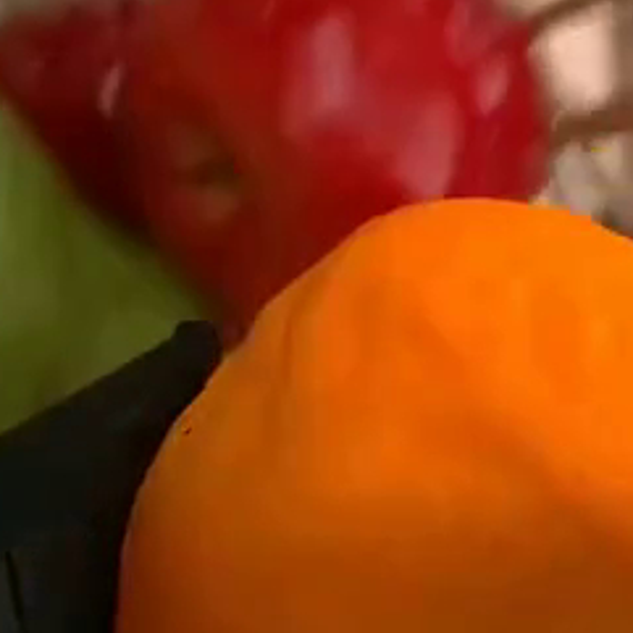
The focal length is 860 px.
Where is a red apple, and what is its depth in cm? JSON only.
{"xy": [332, 95], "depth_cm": 11.8}
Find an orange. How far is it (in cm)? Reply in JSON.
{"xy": [508, 476], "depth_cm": 6.8}
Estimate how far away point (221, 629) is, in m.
0.07
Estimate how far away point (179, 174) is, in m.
0.13
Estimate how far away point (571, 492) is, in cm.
6.7
